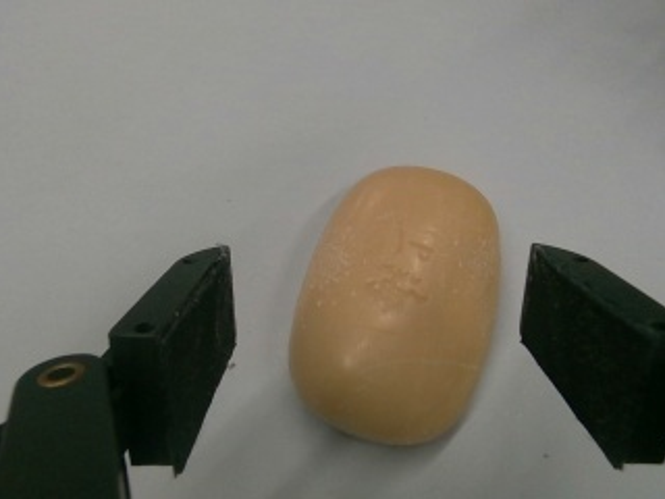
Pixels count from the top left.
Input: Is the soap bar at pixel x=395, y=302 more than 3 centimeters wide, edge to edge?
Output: Yes
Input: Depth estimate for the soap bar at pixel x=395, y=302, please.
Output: Maybe 127 millimeters.
